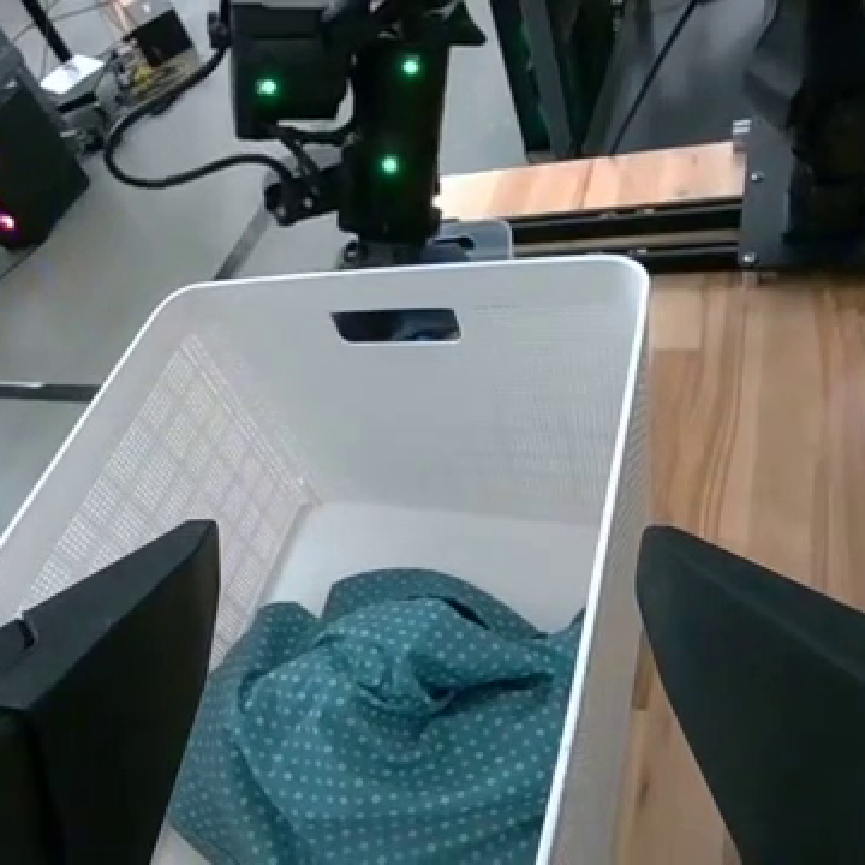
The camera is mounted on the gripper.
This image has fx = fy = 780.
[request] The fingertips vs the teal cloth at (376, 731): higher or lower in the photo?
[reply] higher
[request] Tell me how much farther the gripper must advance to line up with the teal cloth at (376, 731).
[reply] 201 mm
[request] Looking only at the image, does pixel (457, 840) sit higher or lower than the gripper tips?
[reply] lower
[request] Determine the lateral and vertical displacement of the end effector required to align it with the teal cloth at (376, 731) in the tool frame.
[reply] 5 mm to the left; 199 mm down
